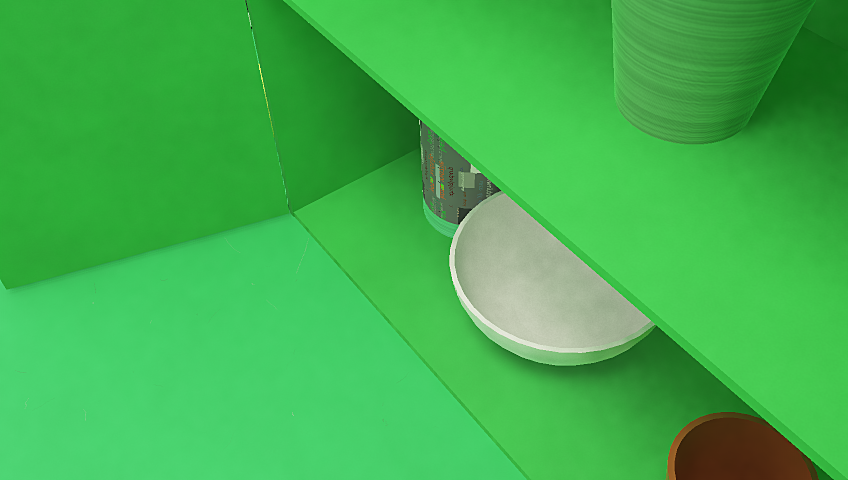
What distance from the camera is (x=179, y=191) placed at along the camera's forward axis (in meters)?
0.571

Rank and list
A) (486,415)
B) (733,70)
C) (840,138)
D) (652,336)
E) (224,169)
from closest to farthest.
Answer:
1. (733,70)
2. (840,138)
3. (486,415)
4. (652,336)
5. (224,169)

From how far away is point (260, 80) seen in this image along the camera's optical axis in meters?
0.532

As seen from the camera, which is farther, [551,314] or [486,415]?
[551,314]

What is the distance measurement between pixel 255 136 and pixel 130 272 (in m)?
0.131

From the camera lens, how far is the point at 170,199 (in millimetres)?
573

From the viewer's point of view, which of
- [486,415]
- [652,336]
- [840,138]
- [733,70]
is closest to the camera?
[733,70]

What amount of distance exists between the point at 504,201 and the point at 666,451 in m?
0.181

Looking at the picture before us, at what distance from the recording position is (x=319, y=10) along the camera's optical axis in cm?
43.3

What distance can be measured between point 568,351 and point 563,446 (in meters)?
0.058

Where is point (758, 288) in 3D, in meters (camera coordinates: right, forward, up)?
(0.119, 0.308, -0.017)

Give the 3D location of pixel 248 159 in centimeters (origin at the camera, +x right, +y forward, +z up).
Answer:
(-11.6, 57.2, 5.3)

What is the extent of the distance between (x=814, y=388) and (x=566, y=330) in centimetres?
25.9

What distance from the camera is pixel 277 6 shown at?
0.503 metres

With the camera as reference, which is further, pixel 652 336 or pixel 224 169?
pixel 224 169

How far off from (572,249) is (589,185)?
3.2cm

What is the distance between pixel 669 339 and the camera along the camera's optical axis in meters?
0.534

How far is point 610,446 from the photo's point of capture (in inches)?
19.18

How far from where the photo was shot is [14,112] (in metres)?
0.490

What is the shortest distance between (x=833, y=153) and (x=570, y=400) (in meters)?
0.217

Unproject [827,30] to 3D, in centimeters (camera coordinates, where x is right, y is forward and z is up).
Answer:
(18.7, 40.2, 9.7)

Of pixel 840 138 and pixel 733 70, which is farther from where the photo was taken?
pixel 840 138

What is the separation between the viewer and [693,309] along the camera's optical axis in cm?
30.2
